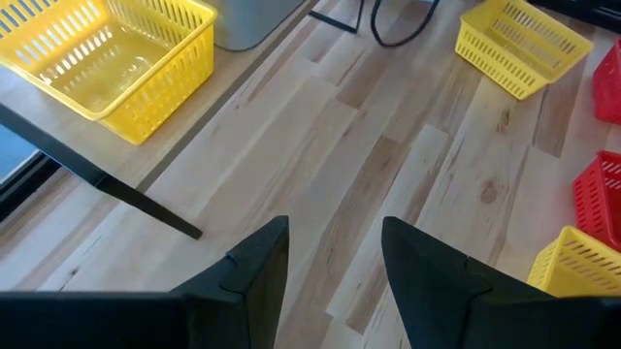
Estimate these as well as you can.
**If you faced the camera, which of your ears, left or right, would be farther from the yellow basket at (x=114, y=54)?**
Left

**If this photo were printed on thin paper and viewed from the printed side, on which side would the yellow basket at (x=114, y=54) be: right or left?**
Left

